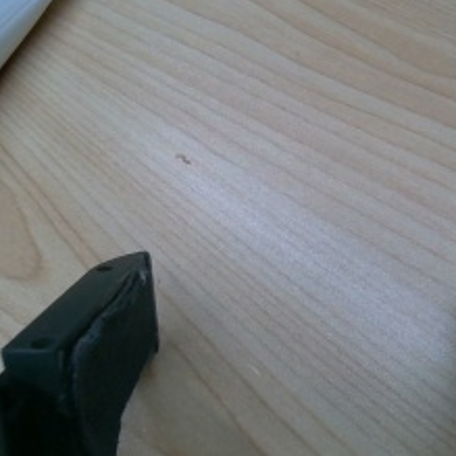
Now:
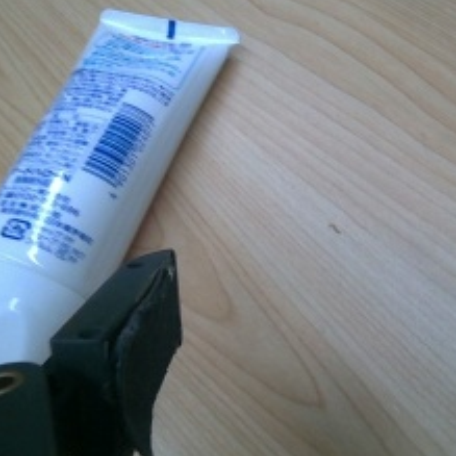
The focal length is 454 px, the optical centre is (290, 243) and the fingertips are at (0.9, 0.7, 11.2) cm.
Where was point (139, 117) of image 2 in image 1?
out of view
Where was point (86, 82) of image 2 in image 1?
out of view
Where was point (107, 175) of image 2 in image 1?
out of view
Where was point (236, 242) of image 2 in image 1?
[56, 185]
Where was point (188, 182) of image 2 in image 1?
[2, 122]
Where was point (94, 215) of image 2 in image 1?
out of view
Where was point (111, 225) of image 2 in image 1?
out of view
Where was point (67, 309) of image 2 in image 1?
out of view
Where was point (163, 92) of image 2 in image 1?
out of view
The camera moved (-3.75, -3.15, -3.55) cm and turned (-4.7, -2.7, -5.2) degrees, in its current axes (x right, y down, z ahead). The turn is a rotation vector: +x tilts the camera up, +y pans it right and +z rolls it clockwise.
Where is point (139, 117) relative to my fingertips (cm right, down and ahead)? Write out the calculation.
Same point in image 1: out of view, so can't triangulate
Estimated depth ~ 15.0 cm
Right of the camera = (x - centre x) * depth / focal length = (139 - 290) * 15.0 / 454 = -5.0 cm
Down from the camera = (y - centre y) * depth / focal length = (117 - 243) * 15.0 / 454 = -4.2 cm
Offset = (right, down, depth) - fingertips = (-5.0, -4.2, 15.0) - (0.9, 0.7, 11.2) = (-5.9, -4.9, 3.8) cm
Between the fingers? no
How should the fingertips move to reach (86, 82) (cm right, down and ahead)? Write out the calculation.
Same point in image 1: out of view, so can't triangulate
Estimated depth ~ 15.6 cm
Right of the camera = (x - centre x) * depth / focal length = (86 - 290) * 15.6 / 454 = -7.0 cm
Down from the camera = (y - centre y) * depth / focal length = (82 - 243) * 15.6 / 454 = -5.5 cm
Offset = (right, down, depth) - fingertips = (-7.0, -5.5, 15.6) - (0.9, 0.7, 11.2) = (-7.9, -6.2, 4.4) cm
Between the fingers? no
